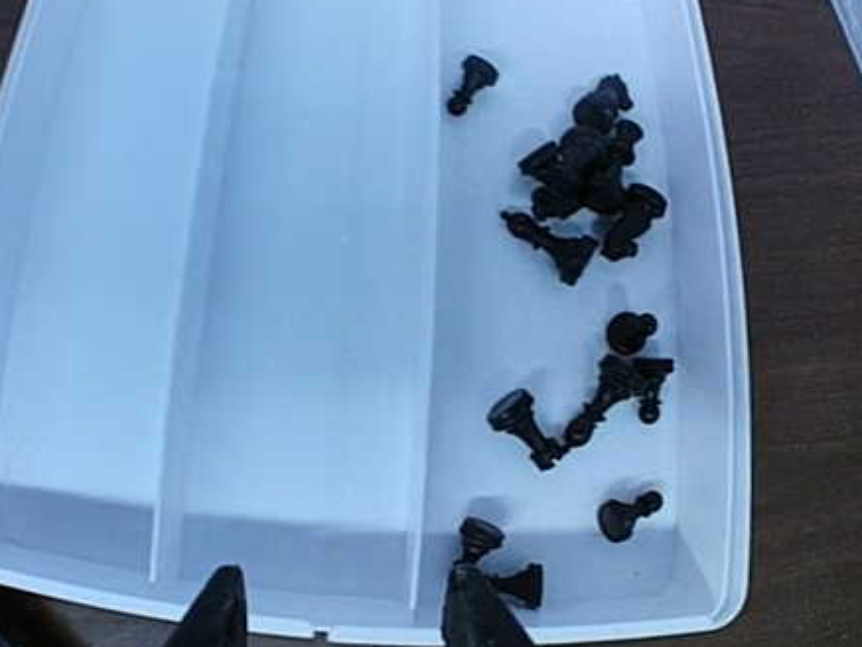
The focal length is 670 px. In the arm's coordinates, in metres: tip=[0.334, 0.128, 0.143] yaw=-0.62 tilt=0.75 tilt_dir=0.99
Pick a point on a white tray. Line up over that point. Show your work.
White tray: at (249, 304)
Where the gripper would land: (361, 524)
Error right in the image ≈ -0.039 m
Error up in the image ≈ 0.078 m
Image right, in the arm's axes = (cos(yaw), sin(yaw)) = (cos(-0.62), sin(-0.62)) = (0.814, -0.581)
Image up, in the arm's axes = (-sin(yaw), cos(yaw)) = (0.581, 0.814)
Move = error right × image right + error up × image up = -0.039 × (0.814, -0.581) + 0.078 × (0.581, 0.814) = (0.014, 0.086) m
Goal = tip + move = (0.334, 0.128) + (0.014, 0.086) = (0.348, 0.214) m
Distance to move = √(0.014² + 0.086²) = 0.087 m
Lined up before moving (within 0.02 m)? 0.087 ≥ 0.02, so no
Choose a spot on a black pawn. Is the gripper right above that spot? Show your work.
Black pawn: at (616, 517)
Where the gripper would land: (361, 524)
Error right in the image ≈ 0.088 m
Error up in the image ≈ -0.004 m
Image right, in the arm's axes = (cos(yaw), sin(yaw)) = (cos(-0.62), sin(-0.62)) = (0.814, -0.581)
Image up, in the arm's axes = (-sin(yaw), cos(yaw)) = (0.581, 0.814)
Move = error right × image right + error up × image up = 0.088 × (0.814, -0.581) + (-0.004) × (0.581, 0.814) = (0.069, -0.054) m
Goal = tip + move = (0.334, 0.128) + (0.069, -0.054) = (0.403, 0.074) m
Distance to move = √(0.069² + (-0.054)²) = 0.088 m
Lined up (within 0.02 m)? 0.088 ≥ 0.02, so no
